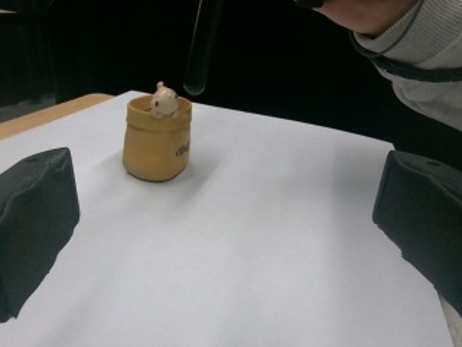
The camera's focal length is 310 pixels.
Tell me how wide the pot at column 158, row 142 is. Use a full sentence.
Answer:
Width-wise, the pot at column 158, row 142 comes in at 69mm.
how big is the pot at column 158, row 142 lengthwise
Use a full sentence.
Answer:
The true length of the pot at column 158, row 142, not its pixel size, is 103mm.
